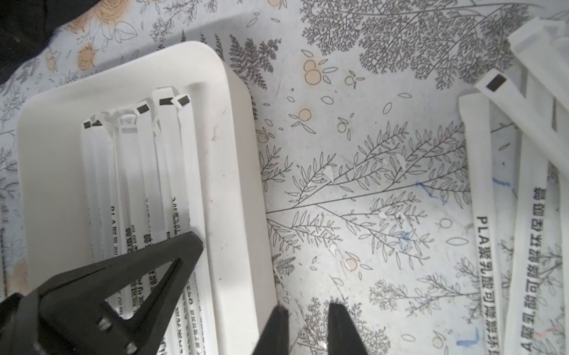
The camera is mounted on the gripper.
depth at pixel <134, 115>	227mm
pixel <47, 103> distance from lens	220mm
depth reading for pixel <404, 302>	164mm
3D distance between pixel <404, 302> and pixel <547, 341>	74mm
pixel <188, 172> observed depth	212mm
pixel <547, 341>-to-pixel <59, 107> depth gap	91mm
